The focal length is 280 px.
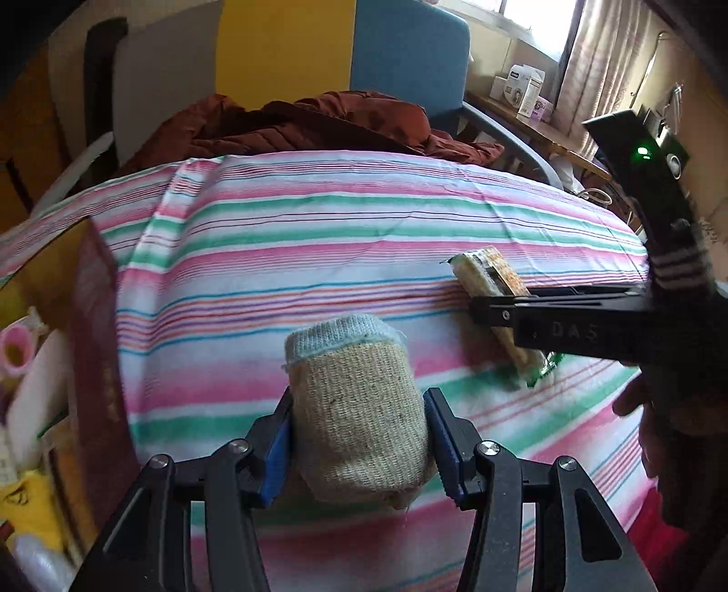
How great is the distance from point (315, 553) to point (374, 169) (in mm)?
336

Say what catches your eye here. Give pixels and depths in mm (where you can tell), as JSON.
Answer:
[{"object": "rolled sock", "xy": [359, 410], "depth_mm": 90}, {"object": "open box", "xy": [91, 345]}]

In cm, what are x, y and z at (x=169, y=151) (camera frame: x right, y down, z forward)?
(-31.0, -26.8, 30.7)

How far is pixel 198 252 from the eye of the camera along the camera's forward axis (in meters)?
0.182

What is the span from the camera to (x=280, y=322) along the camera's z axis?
0.529 ft

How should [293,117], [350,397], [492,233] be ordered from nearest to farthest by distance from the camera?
1. [350,397]
2. [492,233]
3. [293,117]

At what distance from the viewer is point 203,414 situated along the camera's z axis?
123mm

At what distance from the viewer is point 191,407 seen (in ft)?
0.404

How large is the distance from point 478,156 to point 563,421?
0.475 m

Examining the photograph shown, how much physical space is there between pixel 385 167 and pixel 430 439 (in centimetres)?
29.1

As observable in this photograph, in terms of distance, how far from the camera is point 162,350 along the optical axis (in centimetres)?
13.9

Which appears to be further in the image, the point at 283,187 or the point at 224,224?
the point at 283,187

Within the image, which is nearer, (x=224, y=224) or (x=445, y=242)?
(x=224, y=224)

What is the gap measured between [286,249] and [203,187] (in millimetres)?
155

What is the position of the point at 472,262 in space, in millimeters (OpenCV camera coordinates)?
(77, -39, 182)

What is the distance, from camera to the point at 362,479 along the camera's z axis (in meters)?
0.081

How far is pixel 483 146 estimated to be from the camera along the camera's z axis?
46.3 centimetres

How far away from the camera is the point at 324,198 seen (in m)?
0.235
